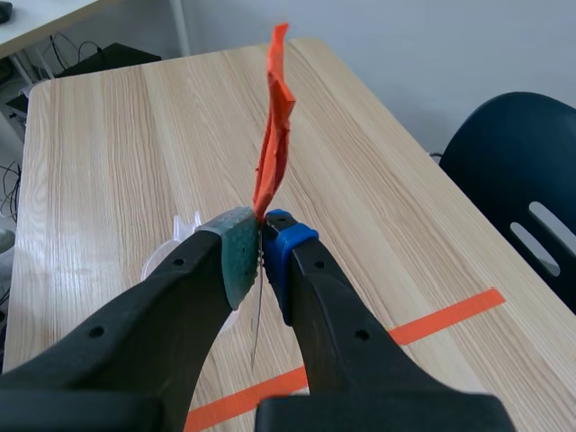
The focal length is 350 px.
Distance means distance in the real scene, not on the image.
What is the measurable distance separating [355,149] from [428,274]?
240mm

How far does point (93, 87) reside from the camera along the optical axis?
0.681 m

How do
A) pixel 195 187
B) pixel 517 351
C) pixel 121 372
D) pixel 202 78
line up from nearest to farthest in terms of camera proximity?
pixel 121 372
pixel 517 351
pixel 195 187
pixel 202 78

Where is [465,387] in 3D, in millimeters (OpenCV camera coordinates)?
(176, 178, 356)

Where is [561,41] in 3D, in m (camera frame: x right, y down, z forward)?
(0.572, -0.369, 0.743)

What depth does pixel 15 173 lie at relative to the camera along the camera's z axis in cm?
117.4

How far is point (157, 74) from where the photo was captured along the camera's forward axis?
0.713 metres

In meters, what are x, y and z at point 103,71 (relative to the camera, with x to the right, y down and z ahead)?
(-0.391, -0.294, 0.717)

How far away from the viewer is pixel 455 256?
457 millimetres

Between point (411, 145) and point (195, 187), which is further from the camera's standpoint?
point (411, 145)

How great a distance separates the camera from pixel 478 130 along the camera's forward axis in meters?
0.603

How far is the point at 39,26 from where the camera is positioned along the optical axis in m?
0.853

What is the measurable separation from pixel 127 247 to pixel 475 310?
17.23 inches

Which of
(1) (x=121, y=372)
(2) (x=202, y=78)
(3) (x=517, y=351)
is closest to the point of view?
(1) (x=121, y=372)

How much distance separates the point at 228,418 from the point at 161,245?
0.225 meters

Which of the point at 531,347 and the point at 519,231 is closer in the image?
the point at 531,347

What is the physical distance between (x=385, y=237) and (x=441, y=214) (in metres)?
0.095

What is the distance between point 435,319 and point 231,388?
236 mm

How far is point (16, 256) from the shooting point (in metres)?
0.445

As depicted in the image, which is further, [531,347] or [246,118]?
[246,118]

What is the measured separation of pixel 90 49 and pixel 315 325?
193.8 centimetres

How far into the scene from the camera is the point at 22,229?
0.470 metres

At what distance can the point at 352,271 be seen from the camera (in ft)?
1.447
